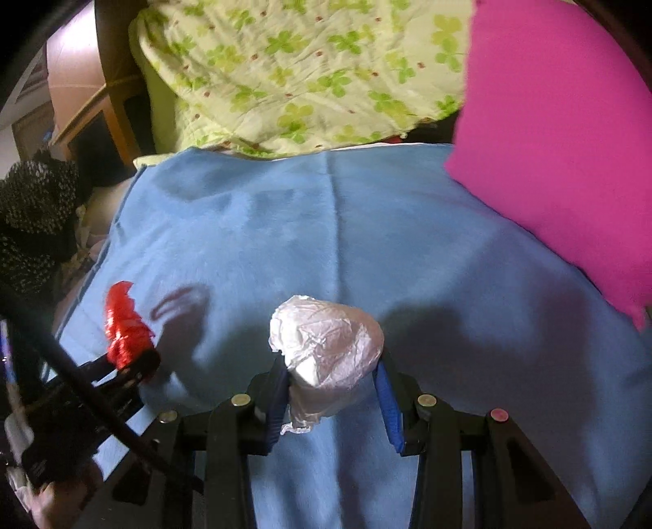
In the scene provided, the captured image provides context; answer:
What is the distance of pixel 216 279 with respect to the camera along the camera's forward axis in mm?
255

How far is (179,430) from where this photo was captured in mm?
58

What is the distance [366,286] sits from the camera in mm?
213

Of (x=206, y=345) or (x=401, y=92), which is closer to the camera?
(x=206, y=345)

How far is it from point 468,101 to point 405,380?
1.113 ft

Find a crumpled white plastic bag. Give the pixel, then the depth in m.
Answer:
[326,346], 0.089 m

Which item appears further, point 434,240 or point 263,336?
point 434,240

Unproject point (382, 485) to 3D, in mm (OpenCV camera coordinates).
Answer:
(31, 119, 112)

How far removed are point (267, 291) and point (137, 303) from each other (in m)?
0.194

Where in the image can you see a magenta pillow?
[562,142]

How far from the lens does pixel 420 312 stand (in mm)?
186

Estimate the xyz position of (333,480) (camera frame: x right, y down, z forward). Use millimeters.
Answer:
(2, 114, 115)

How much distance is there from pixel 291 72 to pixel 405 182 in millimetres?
560

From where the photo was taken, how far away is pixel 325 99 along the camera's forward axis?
544mm

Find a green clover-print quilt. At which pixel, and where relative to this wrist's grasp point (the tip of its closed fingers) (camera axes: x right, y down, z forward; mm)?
(305, 73), offset (-72, -657, 399)

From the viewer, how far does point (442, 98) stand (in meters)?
0.450

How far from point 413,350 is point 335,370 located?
0.327ft

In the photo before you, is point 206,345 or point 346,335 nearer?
point 346,335

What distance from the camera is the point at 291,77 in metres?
0.536

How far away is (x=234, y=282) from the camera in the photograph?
246 mm
